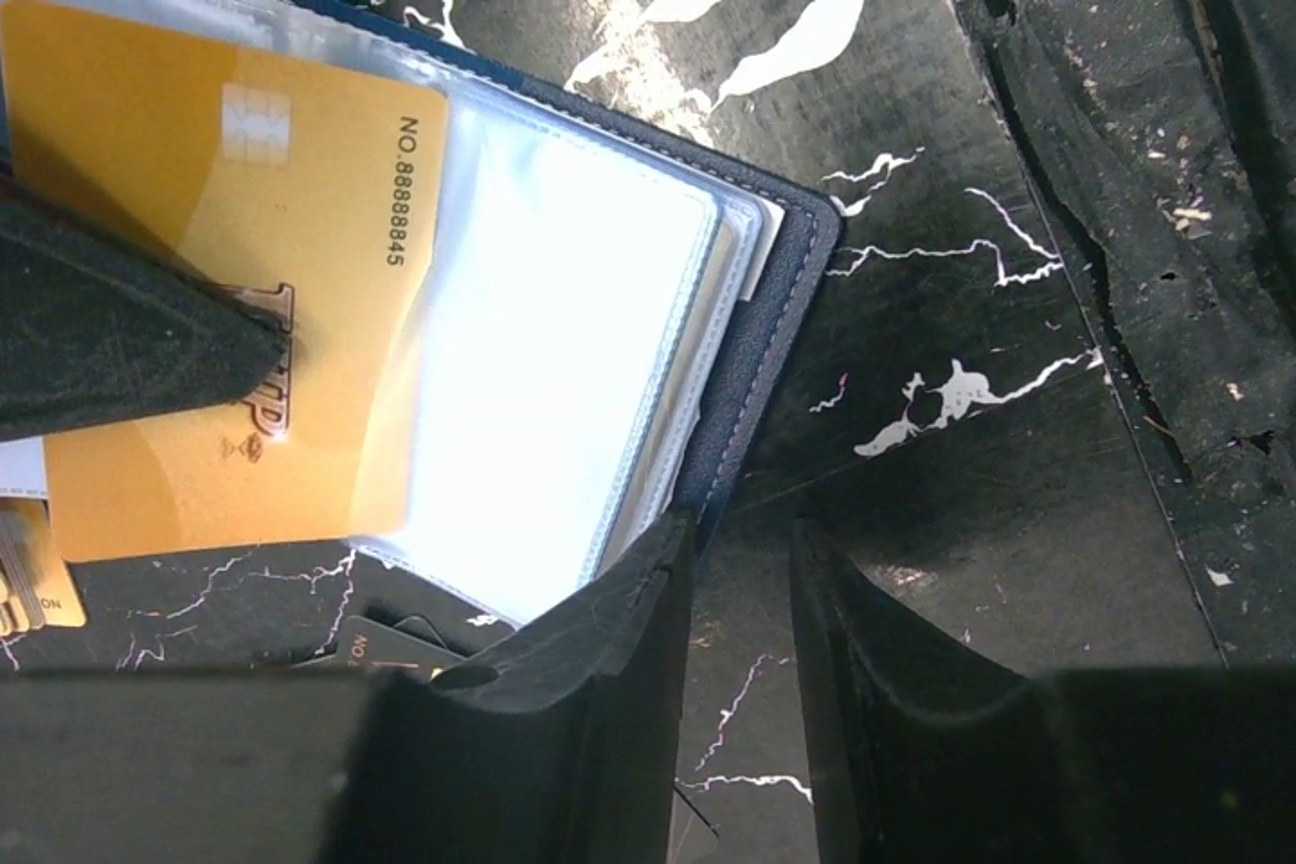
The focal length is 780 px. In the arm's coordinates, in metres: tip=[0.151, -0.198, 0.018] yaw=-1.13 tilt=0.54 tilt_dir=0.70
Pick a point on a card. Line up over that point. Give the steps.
Card: pixel (245, 157)
Spot straight below the gripper: (739, 523)
Gap right in the image ≈ -0.069 m
Gap up in the image ≈ 0.068 m
Image right, in the arm's axes = (cos(yaw), sin(yaw)) = (cos(-1.13), sin(-1.13)) = (0.427, -0.904)
Image up, in the arm's axes = (-sin(yaw), cos(yaw)) = (0.904, 0.427)
Move = gap right · image right + gap up · image up = -0.069 · (0.427, -0.904) + 0.068 · (0.904, 0.427) = (0.032, 0.091) m
Goal = tip + move = (0.151, -0.198) + (0.032, 0.091) = (0.183, -0.107) m
Distance to move = √(0.032² + 0.091²) = 0.096 m
Lined up before moving (within 0.02 m)? 0.096 ≥ 0.02, so no
